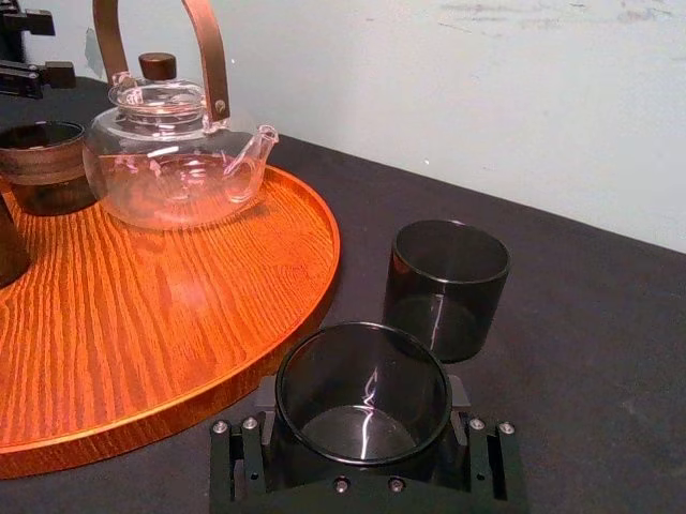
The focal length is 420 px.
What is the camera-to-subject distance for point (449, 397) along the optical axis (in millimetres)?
162

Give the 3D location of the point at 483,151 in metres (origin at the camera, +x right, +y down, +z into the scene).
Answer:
(0.139, -0.113, 0.424)

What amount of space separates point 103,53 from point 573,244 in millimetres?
420

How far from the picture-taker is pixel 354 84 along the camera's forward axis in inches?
18.59

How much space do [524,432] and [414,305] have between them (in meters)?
0.083

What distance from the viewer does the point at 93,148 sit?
1.048ft

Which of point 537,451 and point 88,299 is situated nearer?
point 537,451

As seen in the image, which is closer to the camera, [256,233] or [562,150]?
[256,233]

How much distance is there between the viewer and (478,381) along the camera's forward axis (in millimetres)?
233

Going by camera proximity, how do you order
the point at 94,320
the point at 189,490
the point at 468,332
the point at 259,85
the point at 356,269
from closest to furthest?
the point at 189,490
the point at 468,332
the point at 94,320
the point at 356,269
the point at 259,85

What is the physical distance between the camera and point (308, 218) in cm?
36.6

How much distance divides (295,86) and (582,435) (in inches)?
18.59

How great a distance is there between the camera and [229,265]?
1.010 feet

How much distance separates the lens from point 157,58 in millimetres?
312

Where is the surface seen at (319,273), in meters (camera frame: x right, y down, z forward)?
(-0.018, 0.007, 0.304)

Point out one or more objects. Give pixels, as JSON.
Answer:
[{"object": "dark smoked glass", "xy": [363, 369]}]

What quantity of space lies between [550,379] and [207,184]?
267 millimetres

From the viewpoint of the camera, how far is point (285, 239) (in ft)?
1.114
